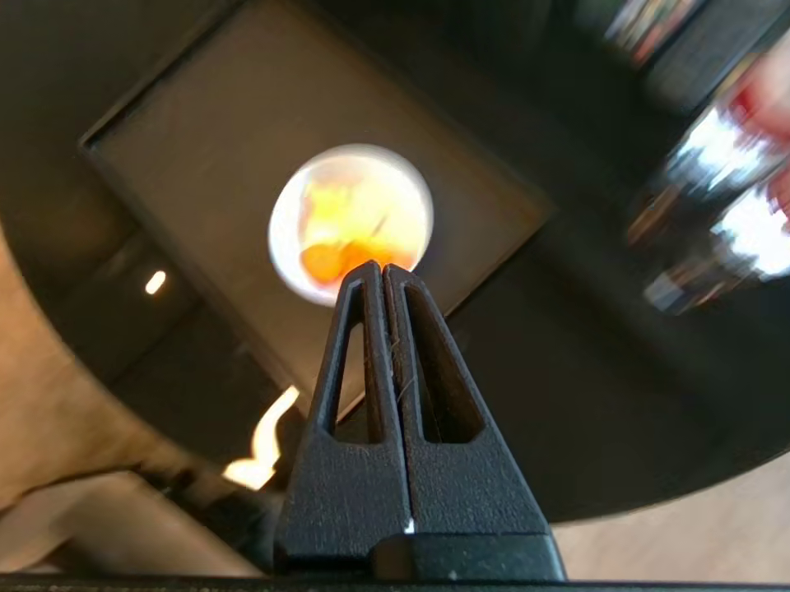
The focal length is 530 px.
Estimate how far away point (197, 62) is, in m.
0.493
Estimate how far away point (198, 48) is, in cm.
49.5
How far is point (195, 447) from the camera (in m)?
0.439
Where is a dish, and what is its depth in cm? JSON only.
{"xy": [350, 201], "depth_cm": 42.1}
